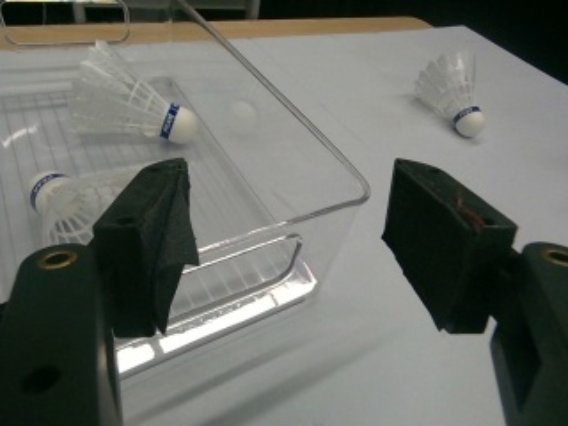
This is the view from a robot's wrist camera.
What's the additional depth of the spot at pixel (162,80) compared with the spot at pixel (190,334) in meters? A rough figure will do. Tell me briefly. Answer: 0.16 m more distance.
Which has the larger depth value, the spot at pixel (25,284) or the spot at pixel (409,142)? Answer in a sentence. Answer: The spot at pixel (409,142) is further away.
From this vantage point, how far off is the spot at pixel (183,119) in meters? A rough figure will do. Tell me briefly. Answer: About 0.27 m.
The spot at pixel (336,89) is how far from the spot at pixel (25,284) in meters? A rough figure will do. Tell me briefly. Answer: About 0.38 m, straight-line.
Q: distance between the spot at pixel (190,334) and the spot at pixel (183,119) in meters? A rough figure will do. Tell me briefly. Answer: About 0.15 m, straight-line.
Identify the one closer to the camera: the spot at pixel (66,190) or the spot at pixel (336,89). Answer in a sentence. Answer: I'd say the spot at pixel (66,190).
